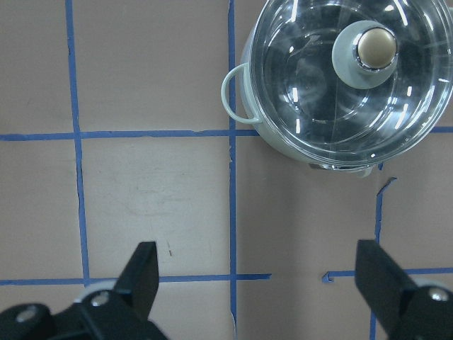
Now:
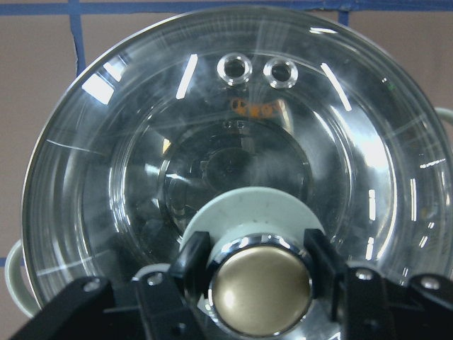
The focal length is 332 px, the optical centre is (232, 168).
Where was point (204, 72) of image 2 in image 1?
out of view
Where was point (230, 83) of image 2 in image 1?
out of view
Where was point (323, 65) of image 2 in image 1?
out of view
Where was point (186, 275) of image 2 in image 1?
on the gripper
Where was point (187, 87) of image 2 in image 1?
out of view
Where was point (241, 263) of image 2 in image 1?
[374, 35]
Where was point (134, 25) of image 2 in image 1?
out of view
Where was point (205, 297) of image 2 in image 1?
[357, 53]
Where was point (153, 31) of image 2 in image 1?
out of view
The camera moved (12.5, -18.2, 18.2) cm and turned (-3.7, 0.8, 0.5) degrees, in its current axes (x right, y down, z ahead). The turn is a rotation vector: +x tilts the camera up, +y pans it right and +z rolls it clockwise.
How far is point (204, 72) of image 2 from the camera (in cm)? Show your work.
Match in image 1: out of view, so can't triangulate
Depth by eye ≈ 18.2 cm
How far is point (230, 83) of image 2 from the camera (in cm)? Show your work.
Match in image 1: out of view, so can't triangulate
Depth by eye ≈ 18.8 cm
